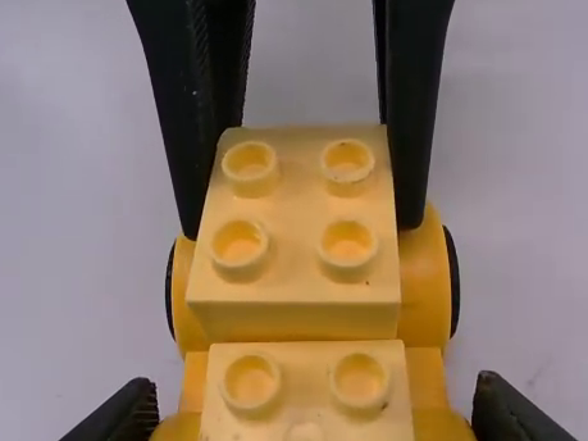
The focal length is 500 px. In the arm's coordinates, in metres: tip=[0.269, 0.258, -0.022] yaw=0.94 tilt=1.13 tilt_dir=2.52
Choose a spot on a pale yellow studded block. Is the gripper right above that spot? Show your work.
Pale yellow studded block: at (295, 235)
Where the gripper would land: (312, 405)
Error right in the image ≈ -0.001 m
Error up in the image ≈ 0.017 m
Image right, in the arm's axes = (cos(yaw), sin(yaw)) = (cos(0.94), sin(0.94)) = (0.590, 0.808)
Image up, in the arm's axes = (-sin(yaw), cos(yaw)) = (-0.808, 0.590)
Move = error right × image right + error up × image up = -0.001 × (0.590, 0.808) + 0.017 × (-0.808, 0.590) = (-0.014, 0.009) m
Goal = tip + move = (0.269, 0.258) + (-0.014, 0.009) = (0.255, 0.267) m
Length of the move = √((-0.014)² + 0.009²) = 0.017 m
Lined up (within 0.02 m)? 0.017 < 0.02, so yes
